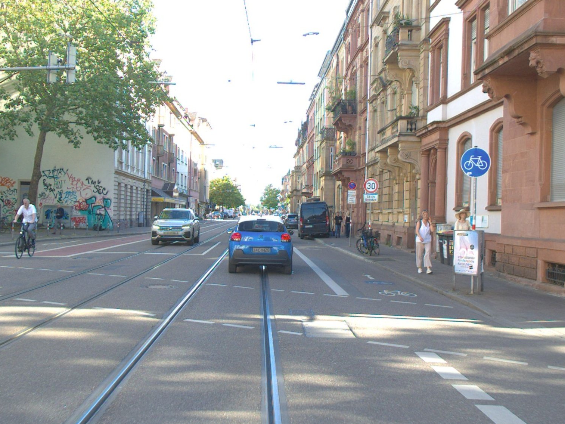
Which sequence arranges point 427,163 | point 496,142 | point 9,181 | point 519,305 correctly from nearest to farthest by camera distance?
point 519,305
point 496,142
point 427,163
point 9,181

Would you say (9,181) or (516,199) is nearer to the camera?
(516,199)

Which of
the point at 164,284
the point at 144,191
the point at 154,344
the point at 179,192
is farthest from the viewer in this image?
the point at 179,192

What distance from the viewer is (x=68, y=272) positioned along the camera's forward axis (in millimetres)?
14701

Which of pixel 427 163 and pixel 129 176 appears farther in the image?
pixel 129 176

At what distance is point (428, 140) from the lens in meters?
23.9

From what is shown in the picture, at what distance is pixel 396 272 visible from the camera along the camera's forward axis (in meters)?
17.3

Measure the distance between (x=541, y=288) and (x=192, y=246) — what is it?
17.1 metres

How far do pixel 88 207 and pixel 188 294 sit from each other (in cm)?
3620

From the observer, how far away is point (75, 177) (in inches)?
1773

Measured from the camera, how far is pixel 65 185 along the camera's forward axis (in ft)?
148

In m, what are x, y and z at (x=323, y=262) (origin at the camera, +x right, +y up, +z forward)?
(1.38, -1.60, 20.35)

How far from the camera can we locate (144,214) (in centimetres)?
5750

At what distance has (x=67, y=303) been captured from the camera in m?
9.83

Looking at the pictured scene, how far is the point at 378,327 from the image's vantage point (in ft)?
28.3

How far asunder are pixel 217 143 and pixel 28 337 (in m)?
60.9

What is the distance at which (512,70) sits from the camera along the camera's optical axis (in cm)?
1364

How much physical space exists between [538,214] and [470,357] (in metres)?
8.12

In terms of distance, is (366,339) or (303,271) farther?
(303,271)

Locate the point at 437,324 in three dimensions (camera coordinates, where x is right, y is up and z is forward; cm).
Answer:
(231, -160, 906)

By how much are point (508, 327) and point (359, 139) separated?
33.2 meters

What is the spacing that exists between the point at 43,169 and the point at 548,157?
129 ft

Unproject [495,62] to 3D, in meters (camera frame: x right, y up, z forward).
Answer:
(4.69, 3.14, 13.37)
